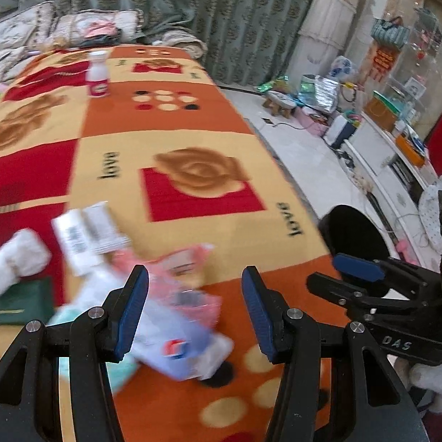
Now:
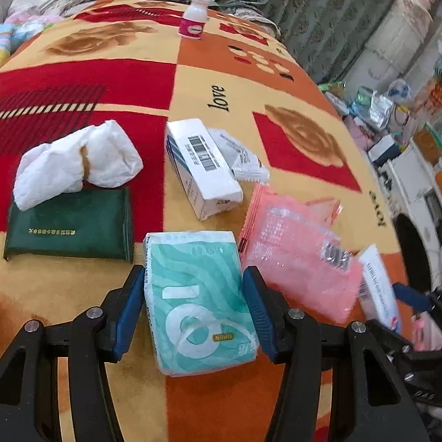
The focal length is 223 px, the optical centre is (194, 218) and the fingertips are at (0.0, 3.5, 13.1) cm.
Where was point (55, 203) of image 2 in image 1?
[8, 293]
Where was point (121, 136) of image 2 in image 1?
[29, 242]
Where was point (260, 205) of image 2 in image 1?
[119, 270]
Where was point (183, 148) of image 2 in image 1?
[65, 239]
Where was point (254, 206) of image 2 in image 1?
[116, 270]
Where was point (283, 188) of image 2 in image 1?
[155, 243]
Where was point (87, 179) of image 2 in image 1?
[19, 274]
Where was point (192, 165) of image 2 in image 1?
[70, 252]
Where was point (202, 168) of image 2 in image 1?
[76, 253]
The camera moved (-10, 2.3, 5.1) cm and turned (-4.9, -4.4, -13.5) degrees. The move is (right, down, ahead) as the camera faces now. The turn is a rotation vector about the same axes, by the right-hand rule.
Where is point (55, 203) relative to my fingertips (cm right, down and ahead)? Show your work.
Match in image 1: (8, 293)
Lens distortion: too large to triangulate
Estimated depth ≈ 11.6 cm
Right of the camera ≈ -8.4 cm
Down from the camera ≈ -0.9 cm
From the fingertips = (right, down, depth) - fingertips = (-8.4, -0.9, 11.6) - (0.0, 3.5, 13.1) = (-8.4, -4.4, -1.5) cm
Would the fingertips close on that exact spot? no
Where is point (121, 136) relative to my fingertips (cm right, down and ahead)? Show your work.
Match in image 1: (29, 242)
Lens distortion: too large to triangulate
Estimated depth ≈ 12.6 cm
Right of the camera ≈ -4.6 cm
Down from the camera ≈ -5.1 cm
From the fingertips = (right, down, depth) - fingertips = (-4.6, -5.1, 12.6) - (0.0, 3.5, 13.1) = (-4.6, -8.6, -0.5) cm
Would the fingertips close on that exact spot? no
